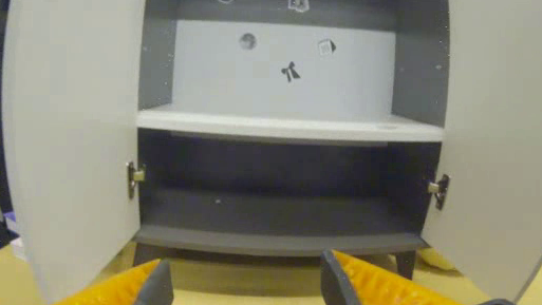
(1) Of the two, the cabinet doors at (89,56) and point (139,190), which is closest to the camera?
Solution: the cabinet doors at (89,56)
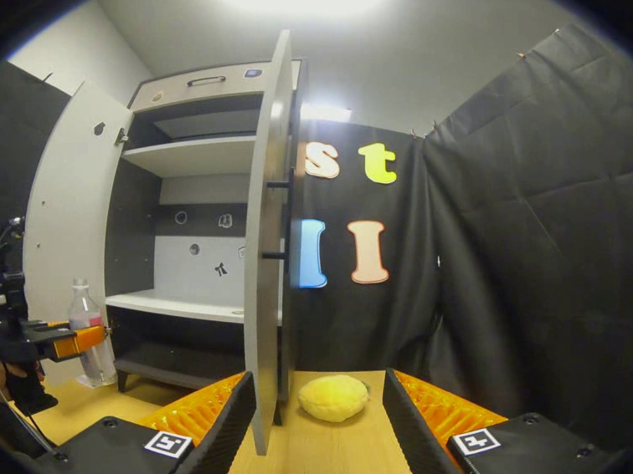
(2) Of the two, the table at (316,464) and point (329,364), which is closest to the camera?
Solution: the table at (316,464)
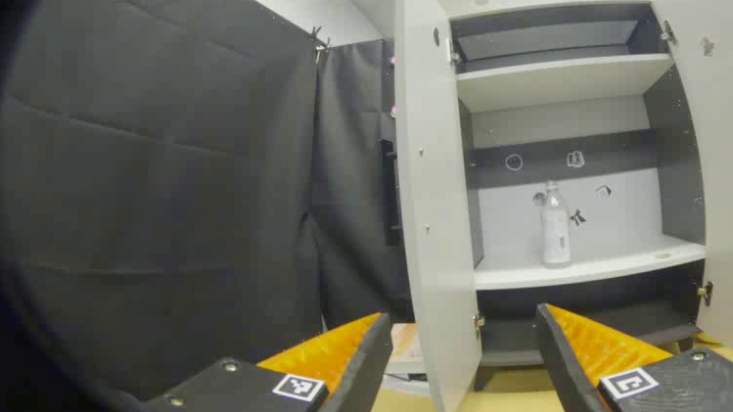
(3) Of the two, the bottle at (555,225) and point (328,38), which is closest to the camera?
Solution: the bottle at (555,225)
